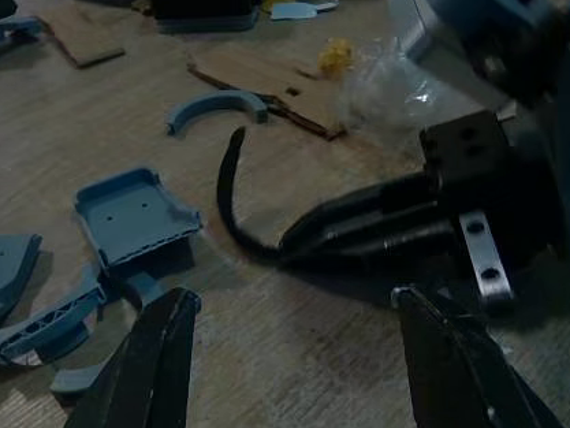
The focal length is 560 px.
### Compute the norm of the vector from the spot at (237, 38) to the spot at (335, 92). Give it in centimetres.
Approximately 13.6 cm.

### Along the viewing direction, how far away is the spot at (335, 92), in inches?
I'd say 14.5 in.

